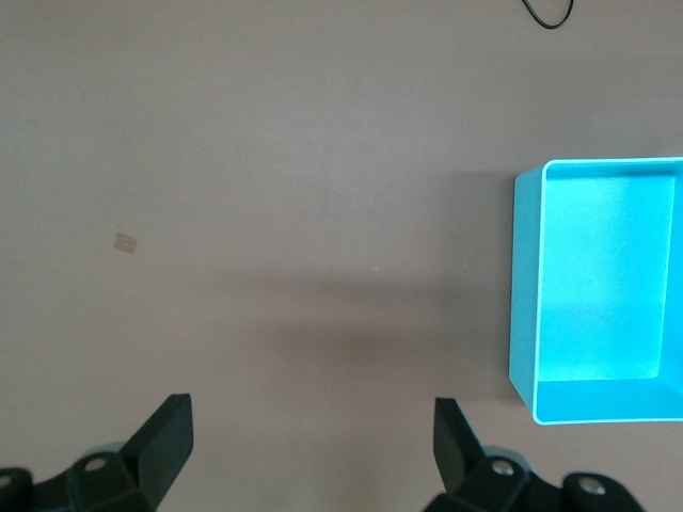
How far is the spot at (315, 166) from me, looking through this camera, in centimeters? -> The spot at (315, 166) sits about 56.7 cm away.
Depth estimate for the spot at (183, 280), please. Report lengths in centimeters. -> Estimated at 58.8 cm.
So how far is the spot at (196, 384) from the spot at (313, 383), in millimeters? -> Approximately 172 mm.
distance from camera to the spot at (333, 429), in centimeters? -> Depth: 61.5 cm.
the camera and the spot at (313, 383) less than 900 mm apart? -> yes
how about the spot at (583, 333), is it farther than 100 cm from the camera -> no
